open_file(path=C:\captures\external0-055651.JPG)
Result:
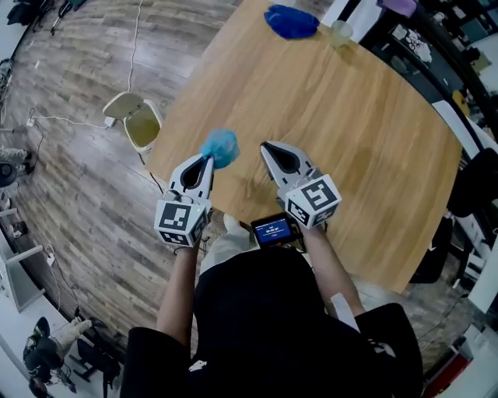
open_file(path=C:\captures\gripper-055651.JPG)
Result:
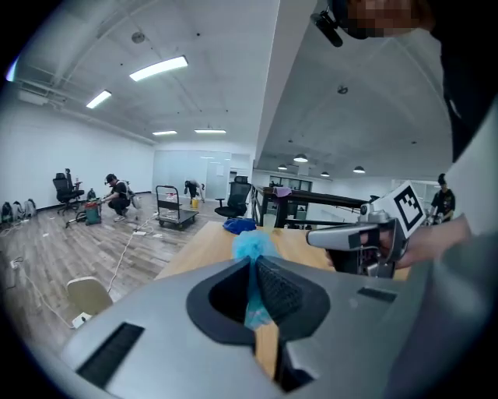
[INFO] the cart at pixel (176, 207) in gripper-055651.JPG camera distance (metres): 1.9
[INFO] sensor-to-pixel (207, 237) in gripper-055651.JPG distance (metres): 0.5
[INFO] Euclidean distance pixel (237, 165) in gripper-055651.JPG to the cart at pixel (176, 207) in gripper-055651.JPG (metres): 3.9
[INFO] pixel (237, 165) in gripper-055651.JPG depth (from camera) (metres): 5.4
